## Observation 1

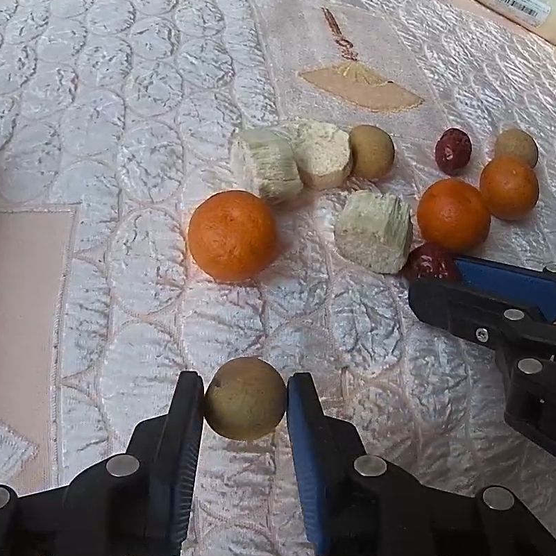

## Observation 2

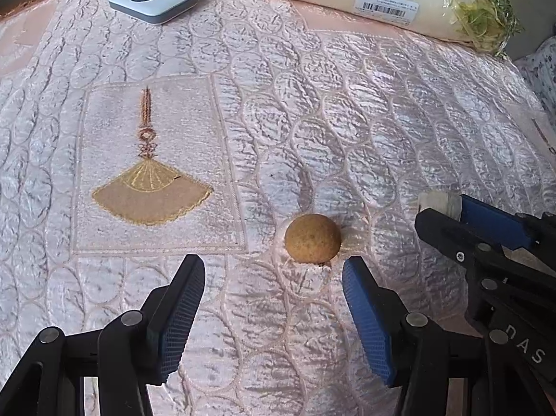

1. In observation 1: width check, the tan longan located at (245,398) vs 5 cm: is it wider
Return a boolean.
false
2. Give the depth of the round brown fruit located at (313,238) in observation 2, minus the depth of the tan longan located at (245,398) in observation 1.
2.6 cm
